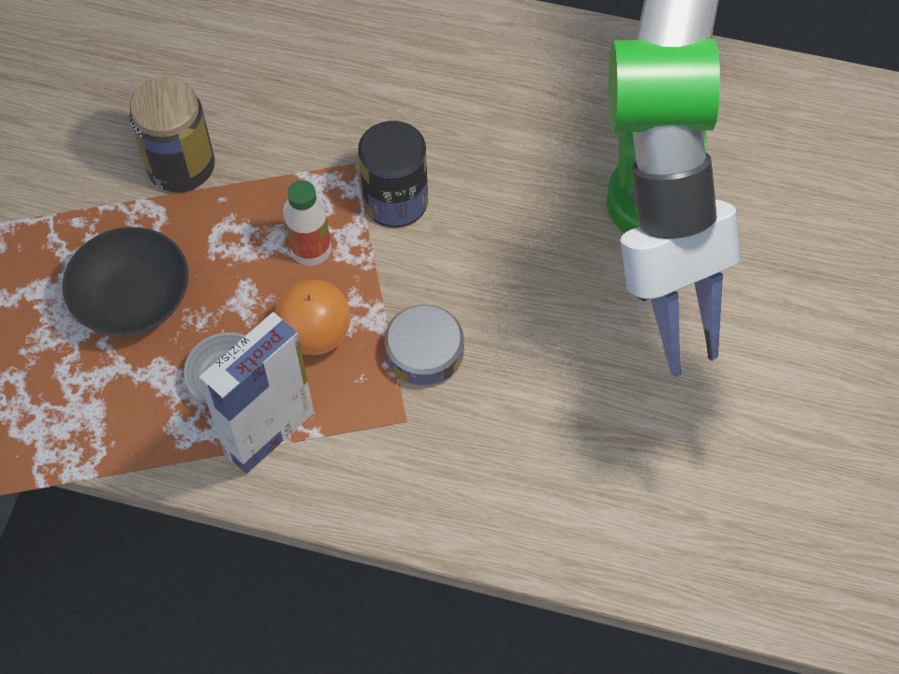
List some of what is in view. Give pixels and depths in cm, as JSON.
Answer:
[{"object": "can", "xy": [393, 173], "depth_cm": 167.2}, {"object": "box", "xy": [257, 392], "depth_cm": 151.6}]

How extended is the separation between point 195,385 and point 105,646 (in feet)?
3.266

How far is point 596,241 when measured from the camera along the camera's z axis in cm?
175.5

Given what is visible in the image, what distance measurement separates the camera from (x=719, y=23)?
10.166 ft

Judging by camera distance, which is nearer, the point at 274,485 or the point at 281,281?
the point at 274,485

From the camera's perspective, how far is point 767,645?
5.016ft

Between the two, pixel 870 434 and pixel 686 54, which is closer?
pixel 686 54

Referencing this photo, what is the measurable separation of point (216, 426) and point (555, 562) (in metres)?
0.369

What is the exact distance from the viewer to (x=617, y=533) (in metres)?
1.587

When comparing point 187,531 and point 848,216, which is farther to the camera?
point 187,531

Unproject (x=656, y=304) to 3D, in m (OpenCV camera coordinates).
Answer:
(0.191, -0.030, 1.430)

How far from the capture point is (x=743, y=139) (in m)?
1.819

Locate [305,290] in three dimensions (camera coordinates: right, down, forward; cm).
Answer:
(-15.2, -4.9, 164.2)

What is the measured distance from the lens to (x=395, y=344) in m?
1.653

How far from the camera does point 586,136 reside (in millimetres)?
1824

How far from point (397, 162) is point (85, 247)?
35.9 cm

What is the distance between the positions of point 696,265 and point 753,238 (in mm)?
377

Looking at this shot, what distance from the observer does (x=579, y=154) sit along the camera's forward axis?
71.33 inches
